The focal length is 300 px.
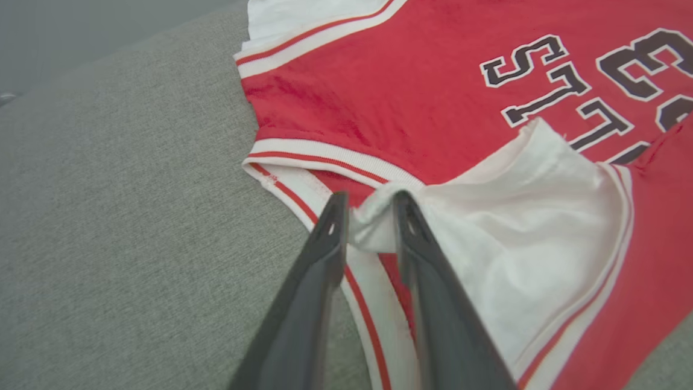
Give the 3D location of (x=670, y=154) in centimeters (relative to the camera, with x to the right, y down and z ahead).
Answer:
(17.8, -2.1, 14.6)

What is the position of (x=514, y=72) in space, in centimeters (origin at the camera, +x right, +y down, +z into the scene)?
(11.0, -8.0, 18.3)

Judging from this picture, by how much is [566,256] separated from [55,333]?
0.248 metres

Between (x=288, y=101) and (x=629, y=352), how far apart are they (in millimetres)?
214

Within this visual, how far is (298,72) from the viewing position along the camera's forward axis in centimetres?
19.2

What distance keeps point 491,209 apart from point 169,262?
0.532 feet

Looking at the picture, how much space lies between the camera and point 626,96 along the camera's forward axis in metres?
0.168

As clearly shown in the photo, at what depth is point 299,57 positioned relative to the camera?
0.195 m

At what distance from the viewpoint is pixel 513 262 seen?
0.415 ft

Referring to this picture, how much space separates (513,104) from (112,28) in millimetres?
558

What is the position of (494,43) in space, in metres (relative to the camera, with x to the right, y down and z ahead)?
(0.103, -0.106, 0.195)

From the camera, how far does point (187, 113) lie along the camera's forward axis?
198mm

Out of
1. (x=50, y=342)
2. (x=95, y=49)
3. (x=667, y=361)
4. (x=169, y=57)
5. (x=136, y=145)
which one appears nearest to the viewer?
(x=667, y=361)

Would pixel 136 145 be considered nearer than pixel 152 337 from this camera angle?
No

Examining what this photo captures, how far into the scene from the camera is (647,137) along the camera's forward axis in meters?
0.156

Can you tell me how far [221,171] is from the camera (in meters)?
0.175

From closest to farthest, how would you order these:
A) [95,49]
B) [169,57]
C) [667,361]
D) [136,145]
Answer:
1. [667,361]
2. [136,145]
3. [169,57]
4. [95,49]

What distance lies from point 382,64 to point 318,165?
8.5 centimetres

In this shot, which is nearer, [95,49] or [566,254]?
[566,254]

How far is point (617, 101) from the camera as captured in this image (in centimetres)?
16.7

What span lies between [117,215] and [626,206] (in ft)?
0.857

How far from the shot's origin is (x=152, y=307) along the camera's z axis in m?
0.148
